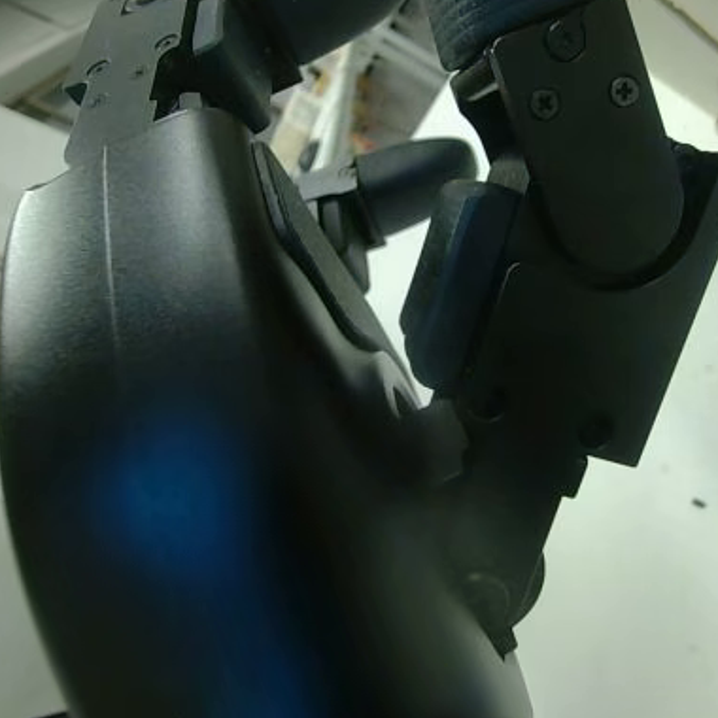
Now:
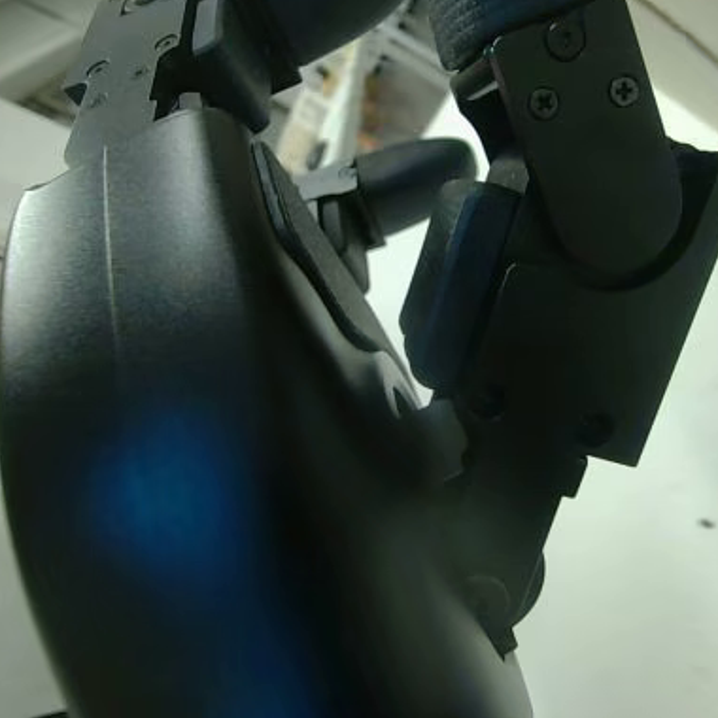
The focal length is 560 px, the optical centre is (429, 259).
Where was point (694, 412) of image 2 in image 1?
[686, 395]
